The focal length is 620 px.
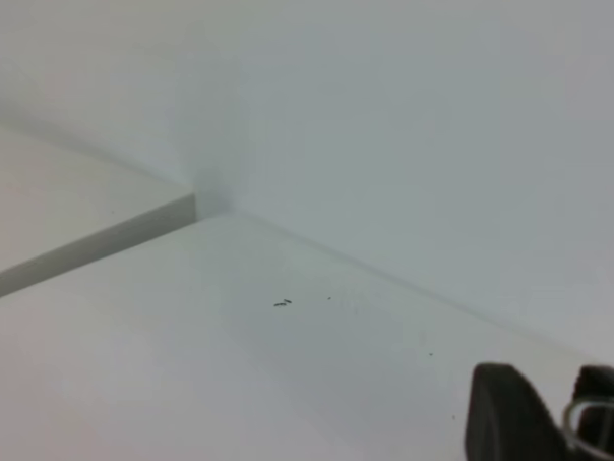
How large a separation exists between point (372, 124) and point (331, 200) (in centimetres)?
7.6

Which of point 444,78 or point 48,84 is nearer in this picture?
point 444,78

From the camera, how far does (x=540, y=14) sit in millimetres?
338

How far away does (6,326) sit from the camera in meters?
0.391

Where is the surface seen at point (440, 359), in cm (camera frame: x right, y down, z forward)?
(8.3, 8.0, 38.3)

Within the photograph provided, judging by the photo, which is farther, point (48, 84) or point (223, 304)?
point (48, 84)

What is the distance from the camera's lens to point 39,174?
23.59 inches

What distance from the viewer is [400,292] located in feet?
1.476

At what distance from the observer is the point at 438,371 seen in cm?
37.2

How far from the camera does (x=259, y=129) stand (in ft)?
1.645

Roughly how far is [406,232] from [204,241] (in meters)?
0.163

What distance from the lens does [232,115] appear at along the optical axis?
20.26 inches

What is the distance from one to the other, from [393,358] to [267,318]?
0.288 ft

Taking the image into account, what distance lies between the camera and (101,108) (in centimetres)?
62.3

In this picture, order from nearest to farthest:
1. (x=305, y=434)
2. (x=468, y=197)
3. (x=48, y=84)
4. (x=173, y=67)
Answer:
(x=305, y=434)
(x=468, y=197)
(x=173, y=67)
(x=48, y=84)

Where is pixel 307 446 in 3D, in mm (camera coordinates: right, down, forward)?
(0, 110, 313)

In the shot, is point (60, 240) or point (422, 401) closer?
point (422, 401)

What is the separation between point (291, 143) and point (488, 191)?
6.38 inches

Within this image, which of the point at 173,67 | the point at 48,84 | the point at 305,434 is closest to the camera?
the point at 305,434

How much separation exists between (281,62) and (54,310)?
237 millimetres

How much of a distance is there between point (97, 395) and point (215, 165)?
0.266m

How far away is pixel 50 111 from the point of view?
69.4 centimetres

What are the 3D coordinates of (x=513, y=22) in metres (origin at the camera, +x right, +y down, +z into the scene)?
(0.113, -0.113, 0.347)
